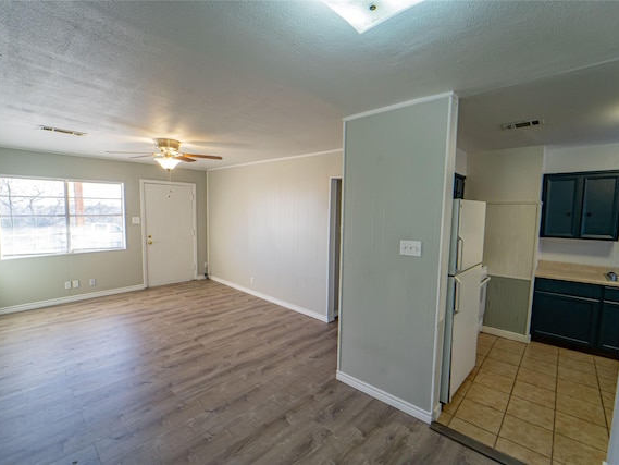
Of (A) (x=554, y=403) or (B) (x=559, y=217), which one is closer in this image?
(A) (x=554, y=403)

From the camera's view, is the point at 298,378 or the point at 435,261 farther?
the point at 298,378

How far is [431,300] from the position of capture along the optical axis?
2.21 meters

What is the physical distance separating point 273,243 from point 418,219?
3.19 metres

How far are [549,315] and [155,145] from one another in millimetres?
5522

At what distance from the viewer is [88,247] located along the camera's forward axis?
16.5 feet

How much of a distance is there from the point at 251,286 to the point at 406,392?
12.3 feet

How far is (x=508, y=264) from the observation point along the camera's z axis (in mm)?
3818

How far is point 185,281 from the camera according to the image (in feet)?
20.7

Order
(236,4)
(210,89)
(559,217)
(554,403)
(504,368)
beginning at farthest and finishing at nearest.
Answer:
(559,217) > (504,368) > (554,403) > (210,89) > (236,4)

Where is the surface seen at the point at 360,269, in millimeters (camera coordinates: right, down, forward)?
(468, 339, 2632)

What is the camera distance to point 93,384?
2.69 m

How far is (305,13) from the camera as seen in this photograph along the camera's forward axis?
121 cm

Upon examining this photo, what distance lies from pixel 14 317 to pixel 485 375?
624 cm

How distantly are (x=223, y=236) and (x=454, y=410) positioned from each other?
199 inches

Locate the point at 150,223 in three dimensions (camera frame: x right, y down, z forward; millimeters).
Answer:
(-3187, -176, 5726)

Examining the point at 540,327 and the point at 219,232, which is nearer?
the point at 540,327

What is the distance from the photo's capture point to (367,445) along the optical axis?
206 centimetres

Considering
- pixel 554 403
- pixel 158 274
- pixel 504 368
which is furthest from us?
pixel 158 274

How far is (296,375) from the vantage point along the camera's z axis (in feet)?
9.56

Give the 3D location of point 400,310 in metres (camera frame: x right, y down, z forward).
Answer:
(0.76, 0.65, 2.38)

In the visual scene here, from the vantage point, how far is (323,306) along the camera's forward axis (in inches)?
171

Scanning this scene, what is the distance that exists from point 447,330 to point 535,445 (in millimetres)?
929
